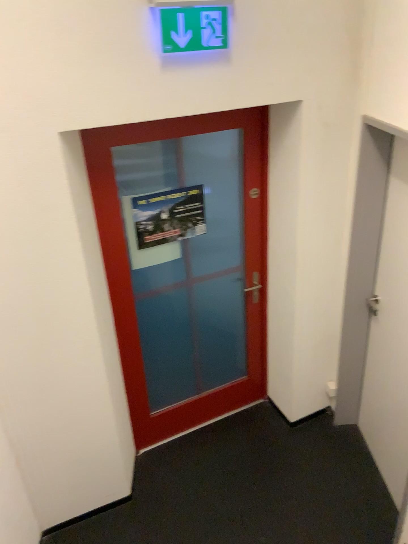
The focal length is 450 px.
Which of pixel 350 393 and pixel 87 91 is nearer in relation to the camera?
pixel 87 91

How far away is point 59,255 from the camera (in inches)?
75.9

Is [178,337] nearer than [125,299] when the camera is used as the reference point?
No

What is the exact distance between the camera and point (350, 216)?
249cm

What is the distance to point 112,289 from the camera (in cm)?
247

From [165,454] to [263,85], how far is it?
2290 mm

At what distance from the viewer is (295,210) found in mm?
2439

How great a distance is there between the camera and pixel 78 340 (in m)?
2.13

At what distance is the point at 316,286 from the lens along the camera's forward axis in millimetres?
2754

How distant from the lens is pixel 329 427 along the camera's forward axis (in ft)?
10.00

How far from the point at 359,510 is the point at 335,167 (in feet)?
6.21

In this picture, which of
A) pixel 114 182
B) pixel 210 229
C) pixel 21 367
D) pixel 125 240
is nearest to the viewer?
pixel 21 367

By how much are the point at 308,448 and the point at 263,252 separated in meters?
1.30

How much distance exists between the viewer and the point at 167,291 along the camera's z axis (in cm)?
271

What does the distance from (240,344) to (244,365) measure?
16 centimetres

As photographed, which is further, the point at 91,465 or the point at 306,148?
the point at 91,465

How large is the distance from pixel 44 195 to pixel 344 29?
159cm

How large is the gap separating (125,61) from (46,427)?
1.72 m

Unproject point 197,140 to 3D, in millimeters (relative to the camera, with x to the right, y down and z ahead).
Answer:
(-29, -667, 2391)

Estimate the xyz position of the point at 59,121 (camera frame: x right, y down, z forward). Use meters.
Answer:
(-0.55, -0.55, 1.72)

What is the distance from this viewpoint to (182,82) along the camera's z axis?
189 cm

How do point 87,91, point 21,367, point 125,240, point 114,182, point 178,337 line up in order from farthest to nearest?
point 178,337
point 125,240
point 114,182
point 21,367
point 87,91

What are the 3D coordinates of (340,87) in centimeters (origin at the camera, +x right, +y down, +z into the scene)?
(69, -90, 227)
